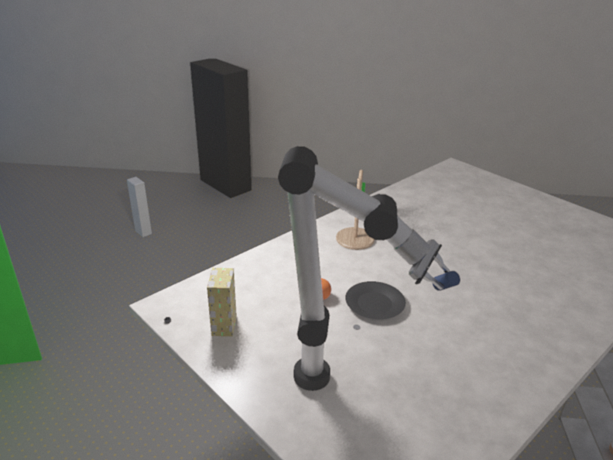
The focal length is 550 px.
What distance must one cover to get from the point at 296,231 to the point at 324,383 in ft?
1.51

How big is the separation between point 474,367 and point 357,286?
445 millimetres

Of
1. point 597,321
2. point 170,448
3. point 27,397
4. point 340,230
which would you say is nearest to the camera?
point 597,321

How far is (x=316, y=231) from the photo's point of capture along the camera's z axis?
47.78 inches

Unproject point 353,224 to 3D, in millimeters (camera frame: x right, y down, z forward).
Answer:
(183, -22, 2143)

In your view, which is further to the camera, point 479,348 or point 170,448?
point 170,448

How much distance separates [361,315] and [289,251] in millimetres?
432

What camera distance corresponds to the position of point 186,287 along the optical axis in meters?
1.78

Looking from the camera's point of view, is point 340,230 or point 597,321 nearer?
point 597,321

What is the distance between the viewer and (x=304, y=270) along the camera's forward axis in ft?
4.09

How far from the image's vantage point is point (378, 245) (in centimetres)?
201.5

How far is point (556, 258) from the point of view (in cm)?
197.2

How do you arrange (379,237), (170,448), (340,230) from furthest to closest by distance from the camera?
(170,448), (340,230), (379,237)

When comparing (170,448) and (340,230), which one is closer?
(340,230)

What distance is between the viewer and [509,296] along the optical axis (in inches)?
69.90

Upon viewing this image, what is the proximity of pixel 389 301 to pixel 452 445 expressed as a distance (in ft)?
1.74

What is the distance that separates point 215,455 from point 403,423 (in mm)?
1259

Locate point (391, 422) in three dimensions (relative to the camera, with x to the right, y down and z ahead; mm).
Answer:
(208, 471, 1345)

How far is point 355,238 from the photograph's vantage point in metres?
2.03

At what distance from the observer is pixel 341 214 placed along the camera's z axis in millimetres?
2202

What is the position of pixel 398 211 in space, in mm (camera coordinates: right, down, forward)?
(376, -74, 2234)

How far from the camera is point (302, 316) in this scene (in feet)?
4.38

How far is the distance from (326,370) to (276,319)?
0.916 feet
